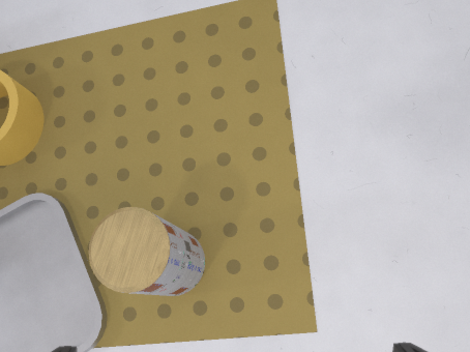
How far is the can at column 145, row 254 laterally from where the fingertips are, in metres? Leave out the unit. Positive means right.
-0.054
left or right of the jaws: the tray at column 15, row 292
left
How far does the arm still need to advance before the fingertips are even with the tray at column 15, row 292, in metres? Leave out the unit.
0.322
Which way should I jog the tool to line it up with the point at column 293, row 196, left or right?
right
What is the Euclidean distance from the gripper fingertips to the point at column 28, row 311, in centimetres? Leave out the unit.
39.6
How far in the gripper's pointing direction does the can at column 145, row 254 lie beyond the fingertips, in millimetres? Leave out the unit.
190
